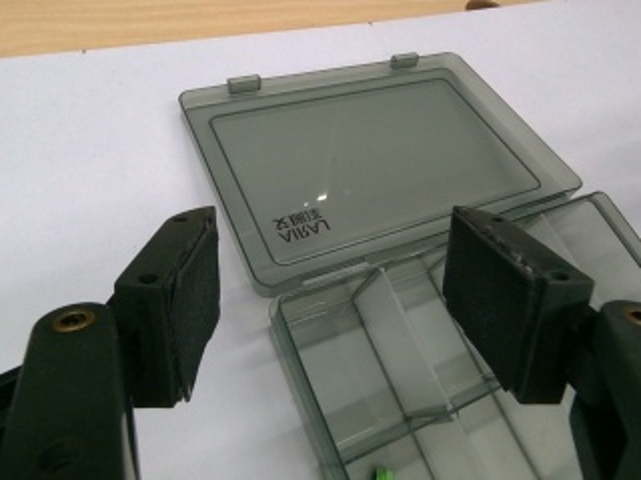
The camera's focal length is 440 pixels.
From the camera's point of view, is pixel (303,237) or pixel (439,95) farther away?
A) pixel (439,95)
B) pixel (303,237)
A
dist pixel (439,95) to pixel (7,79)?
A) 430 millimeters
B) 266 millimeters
B
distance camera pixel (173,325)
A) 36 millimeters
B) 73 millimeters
B
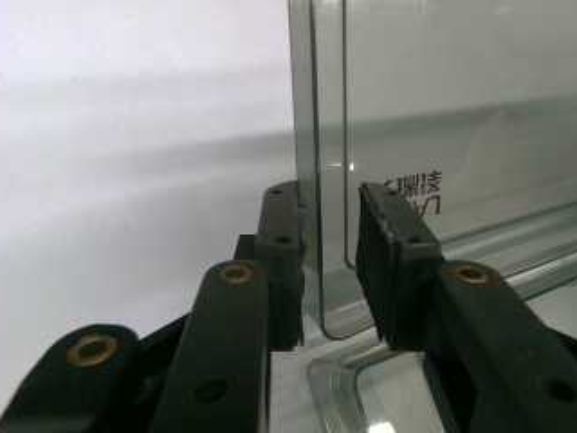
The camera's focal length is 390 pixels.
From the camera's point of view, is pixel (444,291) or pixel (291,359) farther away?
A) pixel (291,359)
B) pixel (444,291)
A
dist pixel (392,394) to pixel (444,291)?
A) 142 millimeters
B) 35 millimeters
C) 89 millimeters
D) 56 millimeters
C
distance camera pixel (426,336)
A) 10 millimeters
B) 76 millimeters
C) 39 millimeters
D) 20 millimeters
B
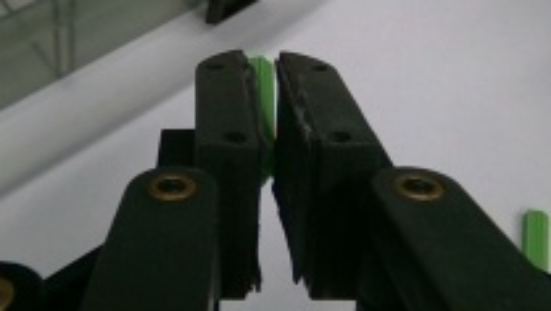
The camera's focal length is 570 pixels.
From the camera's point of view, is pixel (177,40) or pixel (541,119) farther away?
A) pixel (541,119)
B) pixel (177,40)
A
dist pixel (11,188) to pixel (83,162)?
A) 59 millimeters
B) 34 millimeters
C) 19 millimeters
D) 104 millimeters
C
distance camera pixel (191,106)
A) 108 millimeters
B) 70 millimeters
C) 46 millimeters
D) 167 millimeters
D
